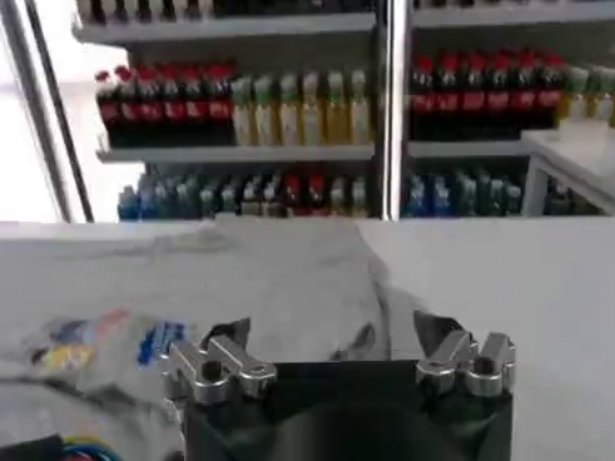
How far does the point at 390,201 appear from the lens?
1.234 m

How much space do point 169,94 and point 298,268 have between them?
41.54 inches

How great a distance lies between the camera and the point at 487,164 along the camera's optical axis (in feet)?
4.597

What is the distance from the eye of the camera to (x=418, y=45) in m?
1.400

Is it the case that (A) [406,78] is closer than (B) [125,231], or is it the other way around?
(B) [125,231]

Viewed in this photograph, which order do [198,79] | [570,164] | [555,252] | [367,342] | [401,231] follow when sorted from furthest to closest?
[198,79] → [570,164] → [401,231] → [555,252] → [367,342]

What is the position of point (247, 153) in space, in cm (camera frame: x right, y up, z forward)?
(-18.5, 23.8, 130.3)

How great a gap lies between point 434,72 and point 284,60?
1.894 feet

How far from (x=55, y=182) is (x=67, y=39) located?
679mm

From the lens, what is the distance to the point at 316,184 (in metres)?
1.341

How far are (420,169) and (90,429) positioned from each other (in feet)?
4.437

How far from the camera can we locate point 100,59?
6.246 ft

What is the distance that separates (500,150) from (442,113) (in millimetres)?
204

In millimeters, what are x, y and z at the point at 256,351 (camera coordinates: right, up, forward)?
(-40, -96, 330)

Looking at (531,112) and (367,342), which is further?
(531,112)

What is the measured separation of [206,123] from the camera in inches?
52.51

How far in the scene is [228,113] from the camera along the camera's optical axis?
1301 mm

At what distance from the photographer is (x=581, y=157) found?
2.693ft

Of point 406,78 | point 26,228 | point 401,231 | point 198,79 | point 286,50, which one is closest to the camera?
point 401,231

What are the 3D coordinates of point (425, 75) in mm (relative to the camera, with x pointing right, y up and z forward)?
(342, 447, 1194)

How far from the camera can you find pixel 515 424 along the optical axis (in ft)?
0.824

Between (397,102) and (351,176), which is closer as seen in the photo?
(397,102)

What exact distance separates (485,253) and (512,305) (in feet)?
0.333
